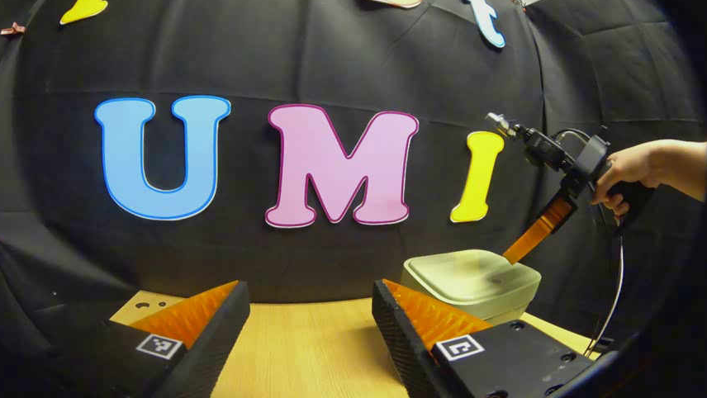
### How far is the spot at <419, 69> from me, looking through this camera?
61.7 cm

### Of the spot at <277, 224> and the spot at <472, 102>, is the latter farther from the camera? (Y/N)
Y

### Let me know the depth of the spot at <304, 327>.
60.1 cm

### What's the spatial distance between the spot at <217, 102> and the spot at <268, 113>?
11.3 cm

